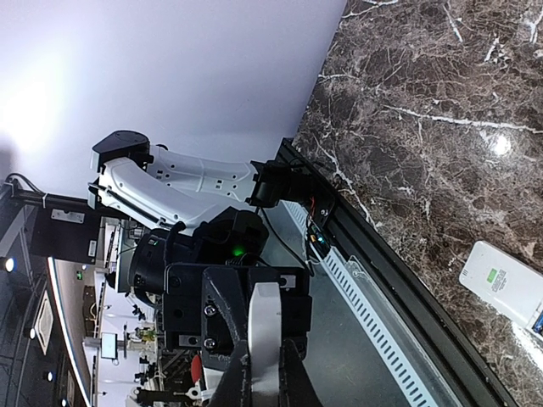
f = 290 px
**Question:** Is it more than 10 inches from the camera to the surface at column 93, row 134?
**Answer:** yep

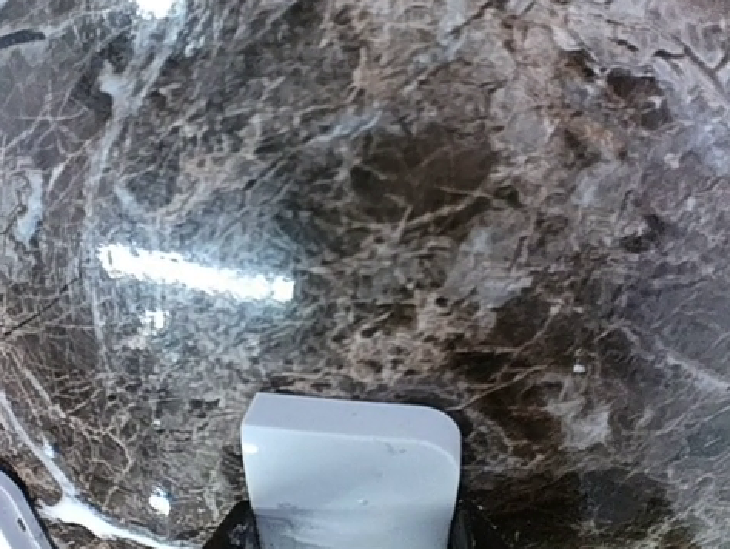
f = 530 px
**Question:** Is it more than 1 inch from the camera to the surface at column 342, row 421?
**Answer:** yep

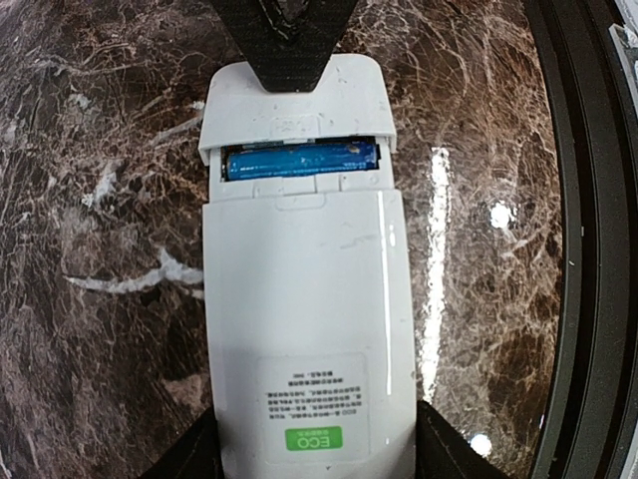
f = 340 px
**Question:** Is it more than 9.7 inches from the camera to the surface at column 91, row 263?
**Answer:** nope

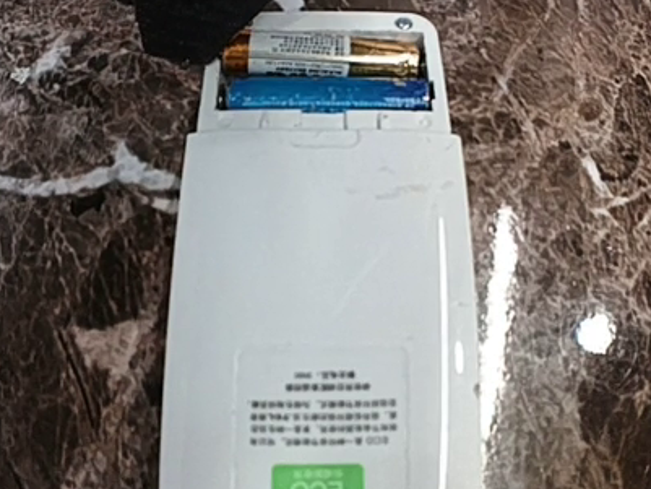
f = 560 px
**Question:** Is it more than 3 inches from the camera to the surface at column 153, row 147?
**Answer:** yep

